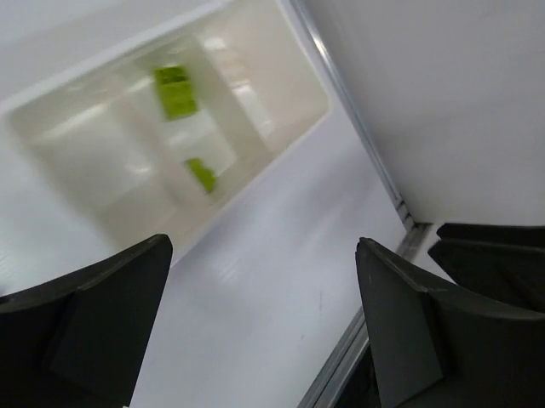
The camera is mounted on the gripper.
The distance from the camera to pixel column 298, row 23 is 46.7 centimeters.
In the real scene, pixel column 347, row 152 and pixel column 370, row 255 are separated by 40.7 centimeters, point to point.
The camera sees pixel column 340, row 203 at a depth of 49.5 centimeters.
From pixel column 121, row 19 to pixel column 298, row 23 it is 24.6 centimeters.
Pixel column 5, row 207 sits 26.1 centimeters from the camera.
